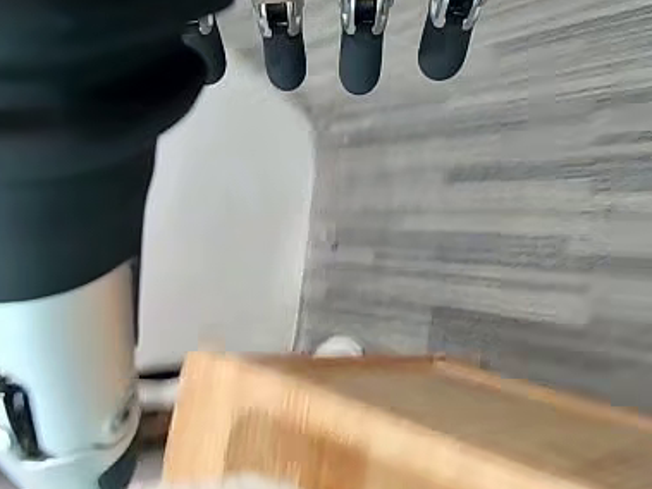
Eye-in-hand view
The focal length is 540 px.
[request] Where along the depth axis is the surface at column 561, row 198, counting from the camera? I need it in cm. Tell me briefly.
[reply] The surface at column 561, row 198 is at a depth of 67.2 centimetres.
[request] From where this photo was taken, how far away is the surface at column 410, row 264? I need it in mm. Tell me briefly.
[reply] The distance between the lens and the surface at column 410, row 264 is 807 millimetres.
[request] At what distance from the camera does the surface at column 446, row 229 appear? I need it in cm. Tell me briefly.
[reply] The distance from the camera to the surface at column 446, row 229 is 77.4 centimetres.
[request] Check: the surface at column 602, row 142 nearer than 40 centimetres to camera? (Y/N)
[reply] N
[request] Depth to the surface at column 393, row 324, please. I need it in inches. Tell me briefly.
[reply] The distance from the camera to the surface at column 393, row 324 is 32.4 inches.
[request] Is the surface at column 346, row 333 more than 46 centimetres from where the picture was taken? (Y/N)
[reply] Y
